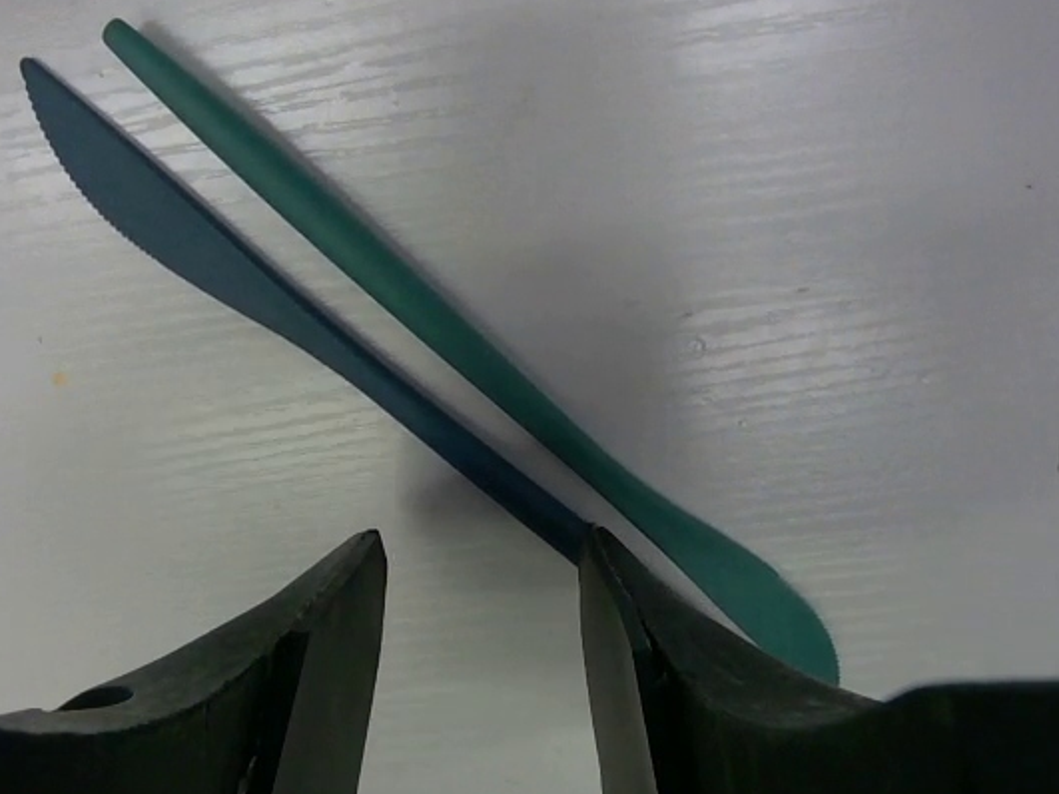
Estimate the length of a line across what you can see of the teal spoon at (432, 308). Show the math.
True size ≈ 18.6 cm
Edges: (112, 20), (838, 672)
Size in the image = √((838 - 112)² + (672 - 20)²) = 976 px
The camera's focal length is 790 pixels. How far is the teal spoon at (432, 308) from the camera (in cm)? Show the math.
Distance = focal length × true size / size in the image = 790 × 18.6 / 976 = 15.1 cm
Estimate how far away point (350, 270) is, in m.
0.142
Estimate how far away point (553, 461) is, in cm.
15.7
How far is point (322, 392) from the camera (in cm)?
15.7
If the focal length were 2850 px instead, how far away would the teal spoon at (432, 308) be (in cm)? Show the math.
Distance = focal length × true size / size in the image = 2850 × 18.6 / 976 = 54.3 cm
